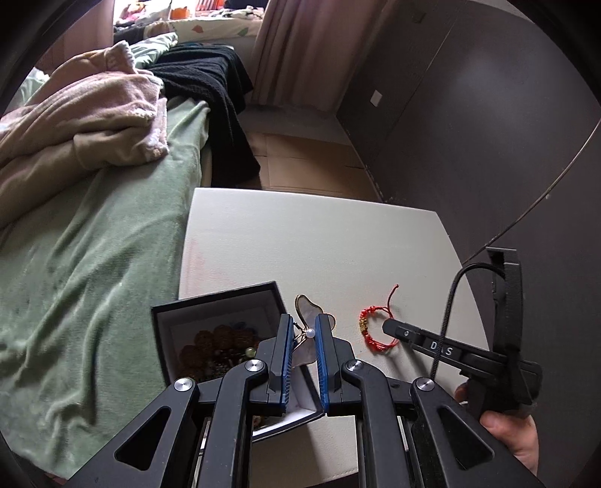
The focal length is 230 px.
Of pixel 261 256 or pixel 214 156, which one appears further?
pixel 214 156

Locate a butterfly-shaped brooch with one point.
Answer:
(309, 330)

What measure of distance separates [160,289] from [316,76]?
1554mm

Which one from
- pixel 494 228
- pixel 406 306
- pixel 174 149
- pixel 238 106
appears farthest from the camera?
pixel 238 106

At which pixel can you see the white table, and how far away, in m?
(319,244), 0.287 m

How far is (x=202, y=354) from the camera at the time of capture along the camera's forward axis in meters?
0.16

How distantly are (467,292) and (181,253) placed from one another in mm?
435

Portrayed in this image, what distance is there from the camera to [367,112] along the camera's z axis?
1.12 m

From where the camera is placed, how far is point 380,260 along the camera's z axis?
303 millimetres

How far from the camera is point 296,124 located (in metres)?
1.29

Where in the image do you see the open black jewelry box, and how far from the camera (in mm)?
(225, 327), 175 mm

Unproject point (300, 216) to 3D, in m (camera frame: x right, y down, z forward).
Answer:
(-0.002, -0.058, 0.302)

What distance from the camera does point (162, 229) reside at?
0.24 m

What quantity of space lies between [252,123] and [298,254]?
1249 millimetres

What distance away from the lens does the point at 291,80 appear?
1150 mm

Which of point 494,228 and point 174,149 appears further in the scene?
point 494,228

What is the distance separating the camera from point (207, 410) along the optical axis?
0.199 feet

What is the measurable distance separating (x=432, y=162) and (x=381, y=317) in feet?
2.61

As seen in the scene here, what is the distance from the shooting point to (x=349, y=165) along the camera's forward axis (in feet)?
3.88

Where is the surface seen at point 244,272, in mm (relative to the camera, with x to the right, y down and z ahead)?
(-62, 13, 241)
